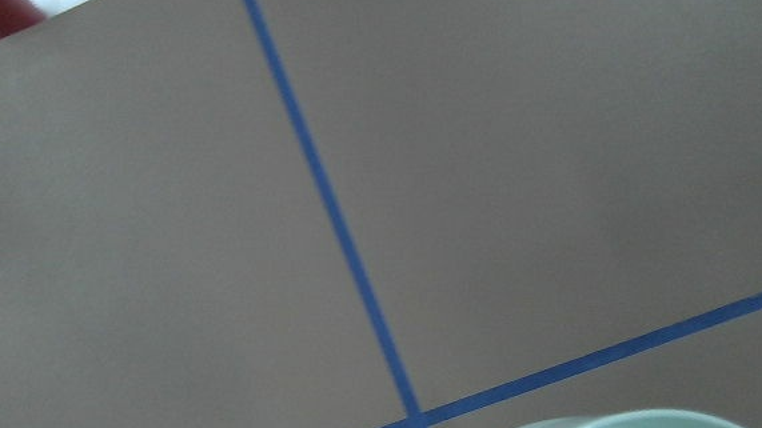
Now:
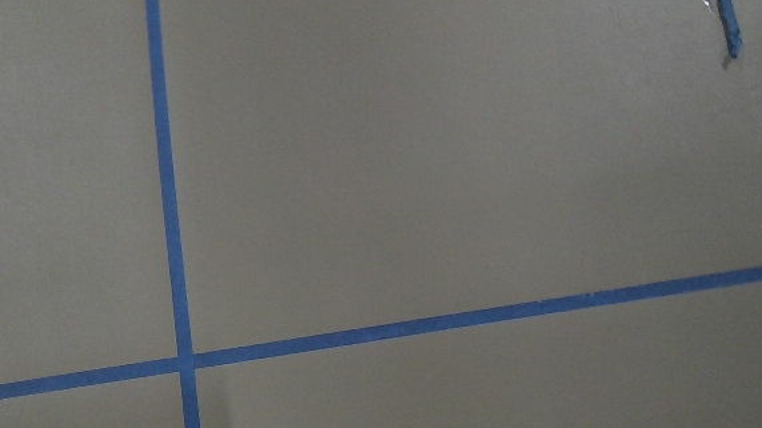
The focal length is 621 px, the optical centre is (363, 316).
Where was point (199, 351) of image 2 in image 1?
[426, 409]
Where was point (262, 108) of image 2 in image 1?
[432, 163]
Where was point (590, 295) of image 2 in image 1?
out of view
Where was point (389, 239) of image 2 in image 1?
[588, 264]
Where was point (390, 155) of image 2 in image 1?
[570, 182]
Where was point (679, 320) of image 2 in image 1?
out of view
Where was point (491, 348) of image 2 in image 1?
[717, 352]
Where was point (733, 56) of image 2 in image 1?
out of view
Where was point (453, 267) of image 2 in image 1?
[659, 279]
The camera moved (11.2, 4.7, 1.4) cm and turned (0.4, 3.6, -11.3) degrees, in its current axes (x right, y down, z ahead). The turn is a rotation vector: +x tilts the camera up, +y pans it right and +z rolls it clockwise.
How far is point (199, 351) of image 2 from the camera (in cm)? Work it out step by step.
In image 1: (426, 409)
Lens distortion: small
Without the rotation = (426, 409) rotated by (-0.4, -3.6, 11.3) degrees = (367, 420)
Disparity in x = 367 − 199 = 168 px
Pixels from centre = 367 − 363 = 4 px
Depth = (focal length × move right − pixels from centre × move ahead) ÷ disparity = (621 × 11.2 − 4 × 1.4) ÷ 168 = (6955.2 − 5.6) ÷ 168 = 6949.6 ÷ 168 = 41.4 cm
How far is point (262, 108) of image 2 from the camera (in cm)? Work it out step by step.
In image 1: (432, 163)
Lens distortion: small
Without the rotation = (432, 163) rotated by (-0.4, -3.6, 11.3) degrees = (421, 181)
Disparity in x = 421 − 262 = 159 px
Pixels from centre = 421 − 363 = 58 px
Depth = (focal length × move right − pixels from centre × move ahead) ÷ disparity = (621 × 11.2 − 58 × 1.4) ÷ 159 = (6955.2 − 81.2) ÷ 159 = 6874 ÷ 159 = 43.2 cm
